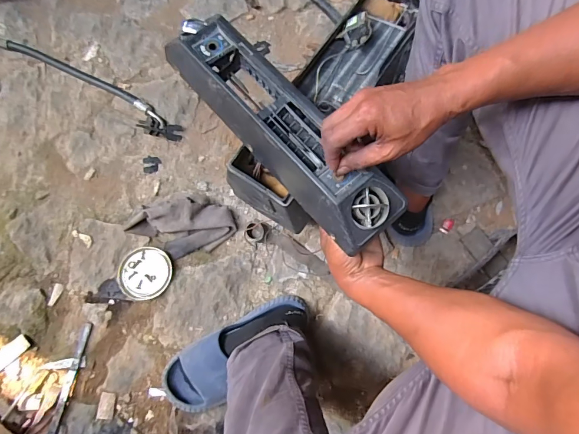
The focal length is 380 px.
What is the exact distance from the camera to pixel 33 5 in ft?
3.14

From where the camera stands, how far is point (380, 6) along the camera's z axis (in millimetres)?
623

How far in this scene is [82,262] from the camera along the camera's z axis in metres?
0.79

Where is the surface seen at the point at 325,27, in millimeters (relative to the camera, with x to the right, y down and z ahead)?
(89, -460, 938)

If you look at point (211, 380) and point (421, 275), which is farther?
point (421, 275)

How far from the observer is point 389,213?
451 mm

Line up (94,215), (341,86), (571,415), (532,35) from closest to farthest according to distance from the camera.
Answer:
(571,415) < (532,35) < (341,86) < (94,215)

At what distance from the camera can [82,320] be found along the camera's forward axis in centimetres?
76.5

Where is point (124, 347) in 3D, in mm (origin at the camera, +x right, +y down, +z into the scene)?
(-319, 255, 750)

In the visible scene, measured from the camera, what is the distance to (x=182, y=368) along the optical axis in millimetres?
695

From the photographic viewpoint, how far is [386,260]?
2.521 feet

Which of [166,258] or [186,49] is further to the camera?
[166,258]

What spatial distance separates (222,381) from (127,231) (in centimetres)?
35.9

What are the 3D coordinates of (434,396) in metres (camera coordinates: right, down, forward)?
(0.140, 0.172, 0.355)

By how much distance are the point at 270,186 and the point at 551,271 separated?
36.4cm

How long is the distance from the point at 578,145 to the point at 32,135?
100.6cm

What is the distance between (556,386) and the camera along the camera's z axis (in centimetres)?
24.0

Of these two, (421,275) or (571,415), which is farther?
(421,275)

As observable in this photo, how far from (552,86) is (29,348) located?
36.67 inches

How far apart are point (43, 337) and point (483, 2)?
908mm

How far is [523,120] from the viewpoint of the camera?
1.367ft

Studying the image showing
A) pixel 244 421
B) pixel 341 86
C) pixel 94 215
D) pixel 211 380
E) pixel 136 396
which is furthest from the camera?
pixel 94 215

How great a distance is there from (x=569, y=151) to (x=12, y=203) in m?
0.98
